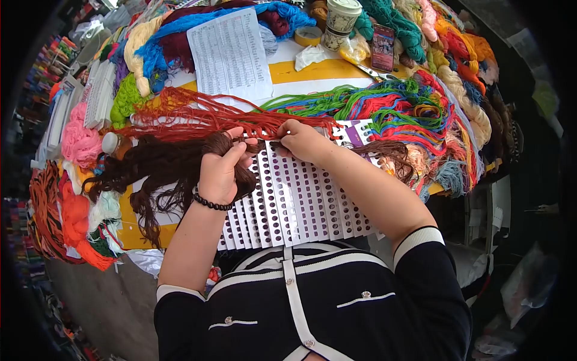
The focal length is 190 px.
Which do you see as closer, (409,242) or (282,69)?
(409,242)

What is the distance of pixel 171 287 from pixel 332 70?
2.107ft

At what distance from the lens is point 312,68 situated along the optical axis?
45.5cm

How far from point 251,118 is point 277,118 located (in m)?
0.07

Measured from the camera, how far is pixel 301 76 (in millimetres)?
453

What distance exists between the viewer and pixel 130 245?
1.347ft

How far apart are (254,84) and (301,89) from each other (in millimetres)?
128

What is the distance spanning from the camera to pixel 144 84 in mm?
412

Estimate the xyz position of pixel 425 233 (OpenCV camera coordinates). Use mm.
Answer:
(226, 83, 231)

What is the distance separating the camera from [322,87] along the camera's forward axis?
0.45m

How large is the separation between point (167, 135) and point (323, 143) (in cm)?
43.0

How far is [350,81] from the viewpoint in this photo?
45.1cm

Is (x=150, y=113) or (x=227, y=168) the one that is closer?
(x=227, y=168)

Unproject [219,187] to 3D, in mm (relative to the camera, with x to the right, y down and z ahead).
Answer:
(-104, 8, 282)

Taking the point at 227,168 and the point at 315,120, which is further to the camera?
the point at 315,120

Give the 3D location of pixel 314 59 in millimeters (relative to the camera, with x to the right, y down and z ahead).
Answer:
(84, -358, 453)

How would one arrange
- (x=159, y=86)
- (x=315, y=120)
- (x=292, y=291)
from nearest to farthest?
1. (x=292, y=291)
2. (x=315, y=120)
3. (x=159, y=86)

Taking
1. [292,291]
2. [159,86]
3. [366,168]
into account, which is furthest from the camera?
[159,86]

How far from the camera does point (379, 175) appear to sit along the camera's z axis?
275 millimetres

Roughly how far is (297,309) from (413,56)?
0.68 meters

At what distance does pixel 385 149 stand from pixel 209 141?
1.168ft

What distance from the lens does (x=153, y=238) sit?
0.41 m

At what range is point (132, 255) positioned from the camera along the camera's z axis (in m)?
0.76
